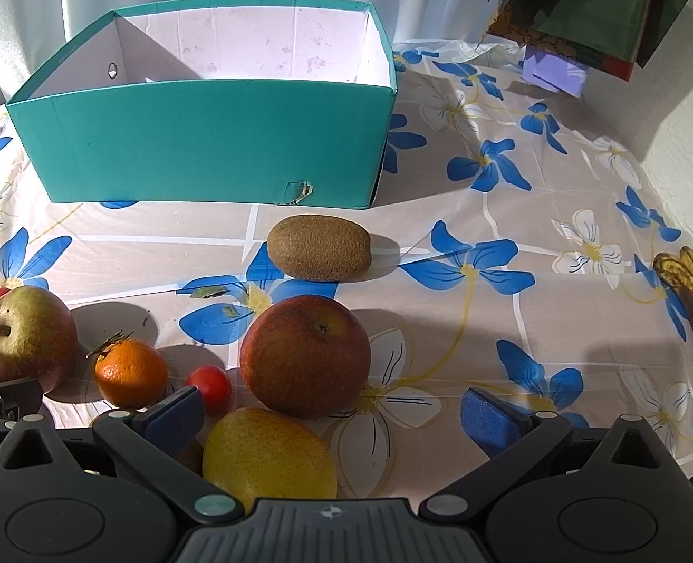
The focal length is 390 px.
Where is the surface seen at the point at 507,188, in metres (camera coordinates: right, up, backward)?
(0.152, 0.089, -0.345)

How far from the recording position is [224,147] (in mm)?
246

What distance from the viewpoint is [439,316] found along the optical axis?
25.9cm

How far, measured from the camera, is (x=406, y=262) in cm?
28.1

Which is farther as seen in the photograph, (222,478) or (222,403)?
(222,403)

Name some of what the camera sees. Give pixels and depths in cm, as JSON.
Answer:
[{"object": "teal box", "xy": [200, 139], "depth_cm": 23.8}]

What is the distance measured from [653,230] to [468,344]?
322mm

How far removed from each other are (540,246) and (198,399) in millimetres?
297

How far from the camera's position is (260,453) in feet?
0.506

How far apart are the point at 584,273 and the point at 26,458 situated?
14.81 inches

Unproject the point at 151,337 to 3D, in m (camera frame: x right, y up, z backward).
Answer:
(-0.122, -0.035, -0.225)

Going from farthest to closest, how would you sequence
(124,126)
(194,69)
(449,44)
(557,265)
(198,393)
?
(449,44), (194,69), (557,265), (124,126), (198,393)

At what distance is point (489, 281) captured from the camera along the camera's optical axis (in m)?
0.281

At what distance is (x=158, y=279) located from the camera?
0.248 meters

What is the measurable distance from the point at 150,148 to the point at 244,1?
0.703 feet

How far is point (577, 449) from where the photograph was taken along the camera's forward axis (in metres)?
0.073

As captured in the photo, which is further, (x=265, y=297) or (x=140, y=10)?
(x=140, y=10)

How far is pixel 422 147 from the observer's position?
36.4 centimetres
